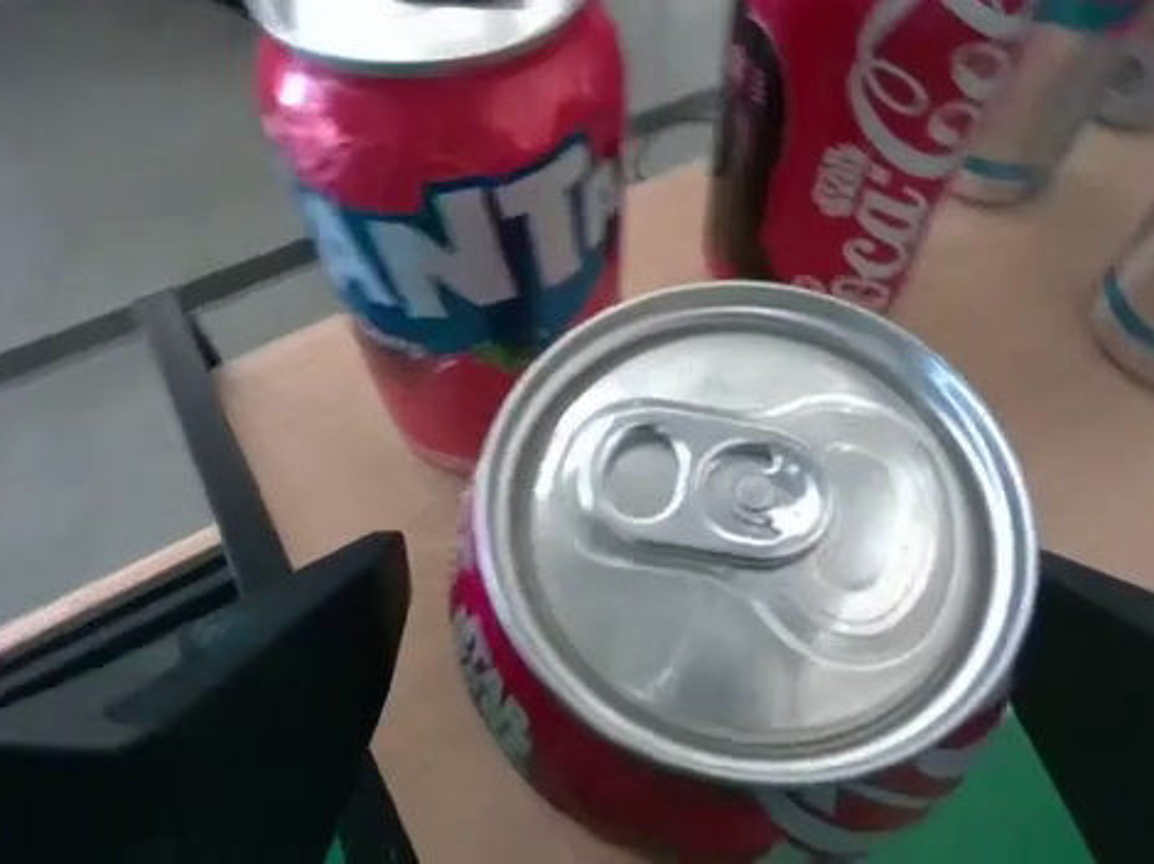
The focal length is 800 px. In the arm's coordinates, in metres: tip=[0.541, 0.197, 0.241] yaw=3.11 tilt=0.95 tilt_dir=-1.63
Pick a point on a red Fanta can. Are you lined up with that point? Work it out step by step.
Red Fanta can: at (445, 214)
Going straight down, the gripper lands at: (694, 568)
Error right in the image ≈ -0.039 m
Error up in the image ≈ 0.056 m
Image right, in the arm's axes = (cos(yaw), sin(yaw)) = (cos(3.11), sin(3.11)) = (-1.000, 0.032)
Image up, in the arm's axes = (-sin(yaw), cos(yaw)) = (-0.032, -1.000)
Move = error right × image right + error up × image up = -0.039 × (-1.000, 0.032) + 0.056 × (-0.032, -1.000) = (0.037, -0.057) m
New position = tip + move = (0.541, 0.197) + (0.037, -0.057) = (0.578, 0.140) m
Length of the move = √(0.037² + (-0.057)²) = 0.068 m
Lined up (within 0.02 m)? 0.068 ≥ 0.02, so no
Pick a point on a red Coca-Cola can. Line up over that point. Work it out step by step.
Red Coca-Cola can: at (750, 570)
Going straight down, the gripper lands at: (694, 568)
Error right in the image ≈ 0.002 m
Error up in the image ≈ -0.013 m
Image right, in the arm's axes = (cos(yaw), sin(yaw)) = (cos(3.11), sin(3.11)) = (-1.000, 0.032)
Image up, in the arm's axes = (-sin(yaw), cos(yaw)) = (-0.032, -1.000)
Move = error right × image right + error up × image up = 0.002 × (-1.000, 0.032) + (-0.013) × (-0.032, -1.000) = (-0.002, 0.013) m
New position = tip + move = (0.541, 0.197) + (-0.002, 0.013) = (0.539, 0.210) m
Length of the move = √((-0.002)² + 0.013²) = 0.013 m
Already lined up (within 0.02 m)? 0.013 < 0.02, so yes
